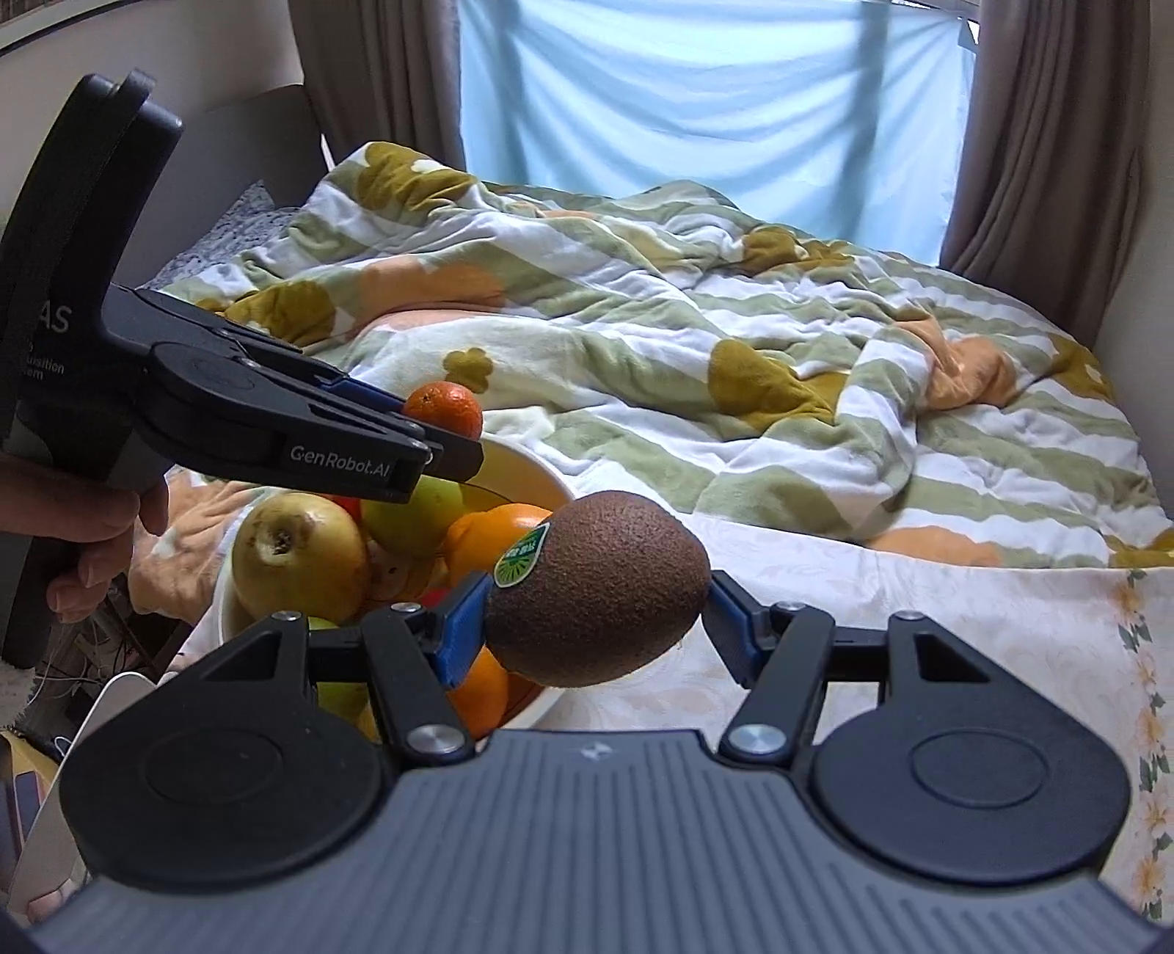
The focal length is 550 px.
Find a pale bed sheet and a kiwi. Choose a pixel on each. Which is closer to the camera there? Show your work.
Pale bed sheet: at (918, 588), depth ≈ 25.8 cm
Kiwi: at (599, 589), depth ≈ 11.4 cm
Comparison: 11.4 < 25.8
Closer to the camera: kiwi
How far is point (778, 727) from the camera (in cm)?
5.9
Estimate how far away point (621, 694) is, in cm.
22.4
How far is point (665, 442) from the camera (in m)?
0.604
